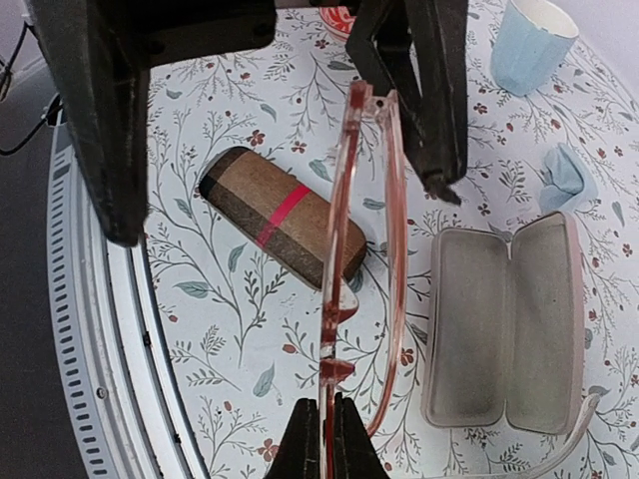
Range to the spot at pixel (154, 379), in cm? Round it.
Looks like 25 centimeters.
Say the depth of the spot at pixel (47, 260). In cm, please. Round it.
Estimated at 29 centimeters.
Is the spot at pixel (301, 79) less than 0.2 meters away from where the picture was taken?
No.
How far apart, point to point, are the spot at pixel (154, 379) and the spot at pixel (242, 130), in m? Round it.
Around 0.25 meters.
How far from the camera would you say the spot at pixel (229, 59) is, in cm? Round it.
Somewhere near 38 centimeters.
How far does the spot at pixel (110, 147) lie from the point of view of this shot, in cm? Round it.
Roughly 6 centimeters.
